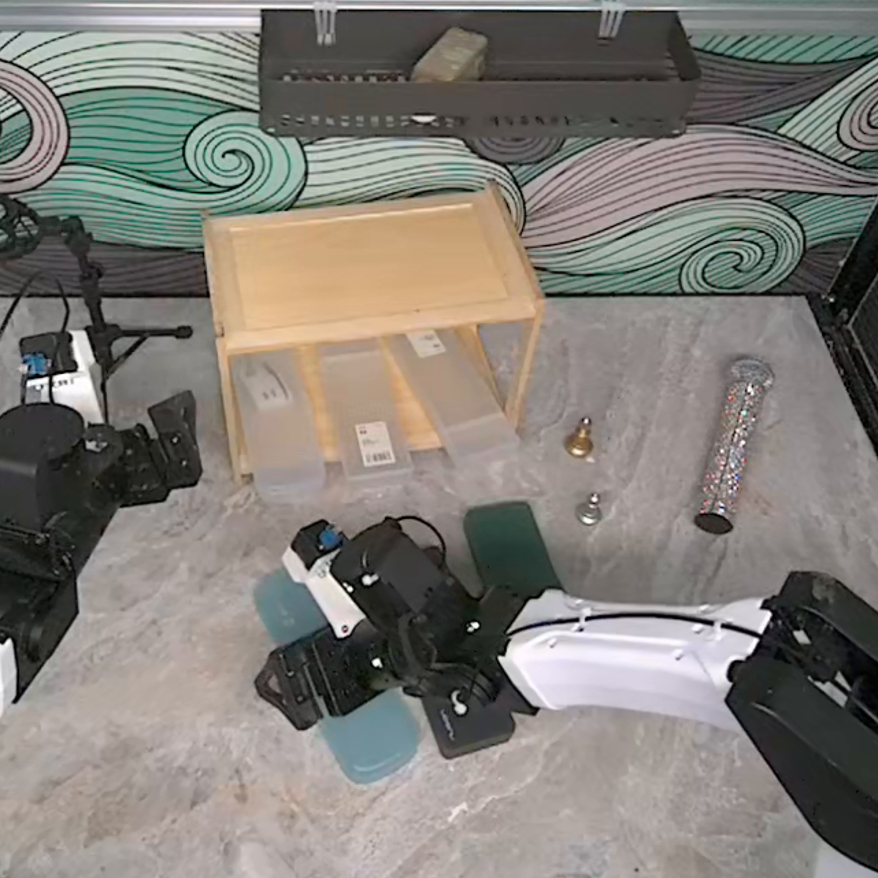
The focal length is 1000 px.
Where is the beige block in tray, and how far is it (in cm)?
(455, 55), 92.8 cm
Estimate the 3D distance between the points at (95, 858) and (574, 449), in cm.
62.3
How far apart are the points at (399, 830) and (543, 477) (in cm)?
40.1
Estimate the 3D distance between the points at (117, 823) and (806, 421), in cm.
83.6
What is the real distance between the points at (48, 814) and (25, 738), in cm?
7.1
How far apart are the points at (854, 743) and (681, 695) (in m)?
0.092
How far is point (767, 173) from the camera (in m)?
1.154
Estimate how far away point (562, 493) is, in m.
1.054
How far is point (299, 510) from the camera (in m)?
1.038
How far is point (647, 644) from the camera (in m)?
0.560
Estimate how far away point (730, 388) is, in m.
1.124
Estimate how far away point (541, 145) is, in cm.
112.0
